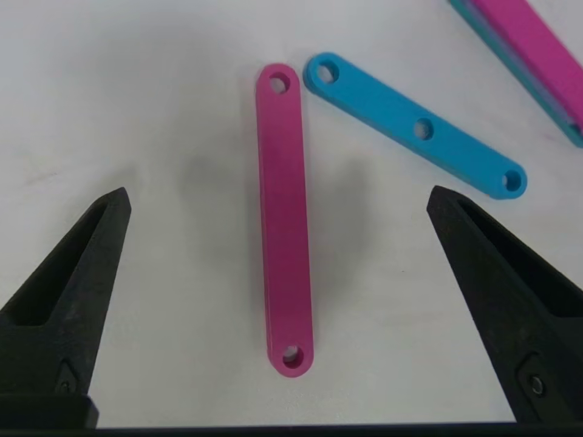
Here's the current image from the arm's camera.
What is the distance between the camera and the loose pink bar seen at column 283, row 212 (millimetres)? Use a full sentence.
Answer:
In this image, the depth of the loose pink bar seen at column 283, row 212 is roughly 161 mm.
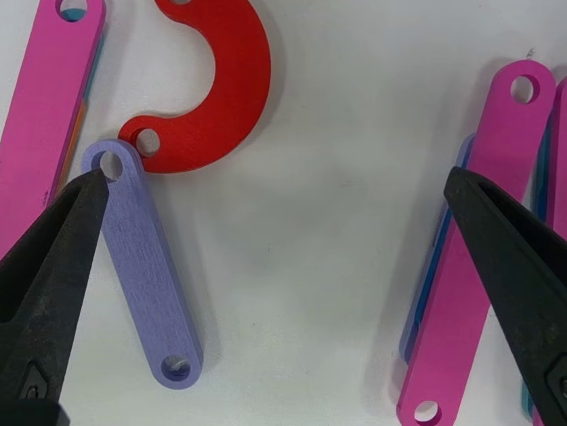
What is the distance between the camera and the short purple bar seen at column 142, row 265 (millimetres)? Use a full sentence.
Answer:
In this image, the depth of the short purple bar seen at column 142, row 265 is roughly 143 mm.
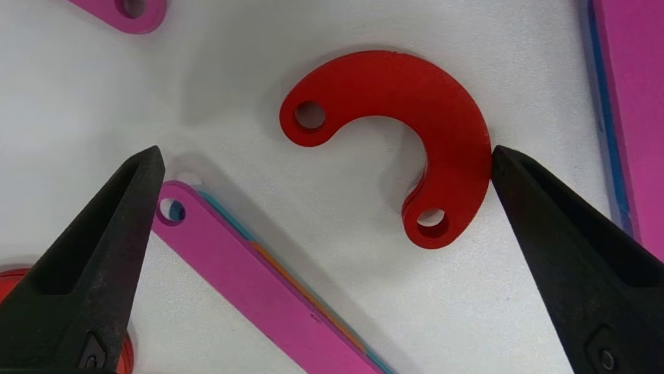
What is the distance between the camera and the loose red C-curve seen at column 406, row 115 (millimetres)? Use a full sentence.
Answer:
In this image, the depth of the loose red C-curve seen at column 406, row 115 is roughly 128 mm.
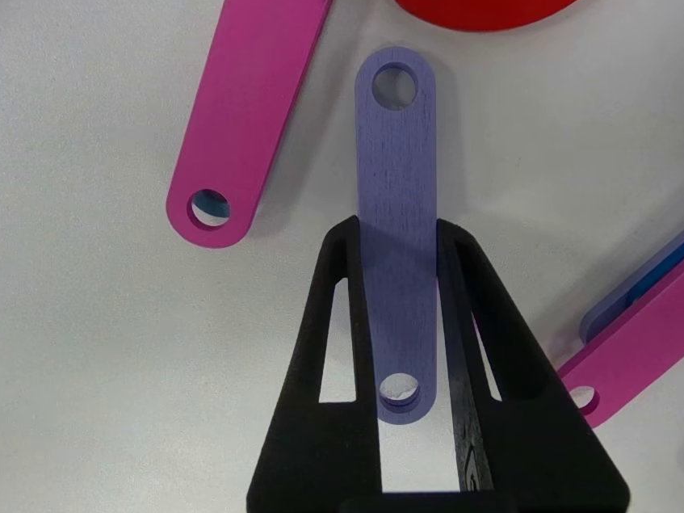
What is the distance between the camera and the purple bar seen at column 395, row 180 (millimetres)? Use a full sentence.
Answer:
In this image, the depth of the purple bar seen at column 395, row 180 is roughly 113 mm.
